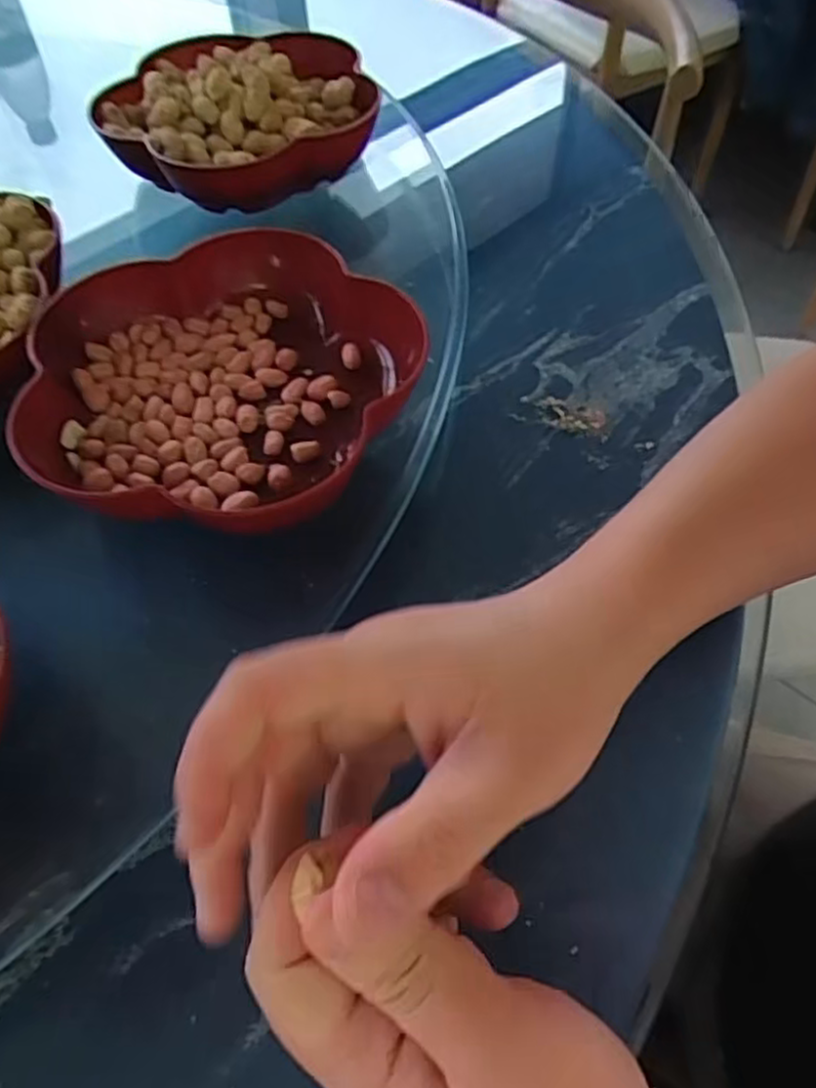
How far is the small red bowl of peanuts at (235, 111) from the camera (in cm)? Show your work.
Edges: (89, 117), (380, 106)
Real size: about 19.5 cm
Size in pixels = sqrt((380 - 89)^2 + (117 - 106)^2) = 291 px
Focal length: about 740 px
Depth = focal length * real size / size in pixels = 740 * 19.5 / 291 = 49.6 cm
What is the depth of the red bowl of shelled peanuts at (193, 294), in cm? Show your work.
Edges: (21, 387), (416, 385)
Real size: about 18.8 cm
Size in pixels = sqrt((416 - 21)^2 + (387 - 385)^2) = 395 px
Depth = focal length * real size / size in pixels = 740 * 18.8 / 395 = 35.2 cm
